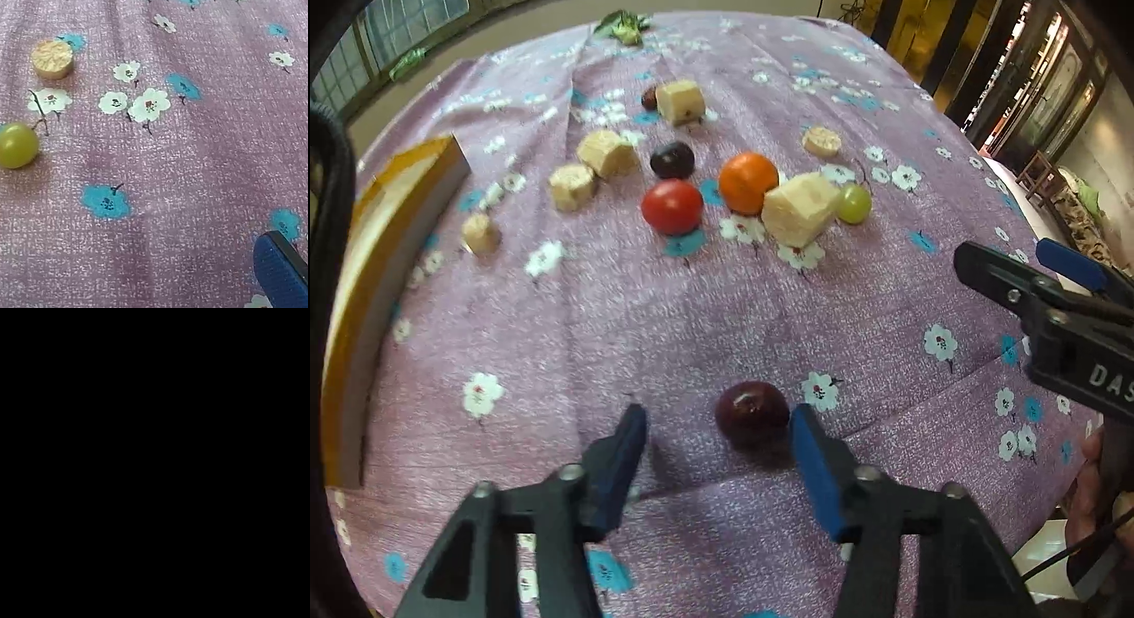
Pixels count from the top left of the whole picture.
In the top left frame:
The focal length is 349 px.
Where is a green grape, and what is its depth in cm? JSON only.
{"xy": [15, 145], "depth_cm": 18.4}
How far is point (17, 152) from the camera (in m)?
0.184
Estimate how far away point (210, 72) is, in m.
0.237
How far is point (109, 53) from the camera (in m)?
0.246
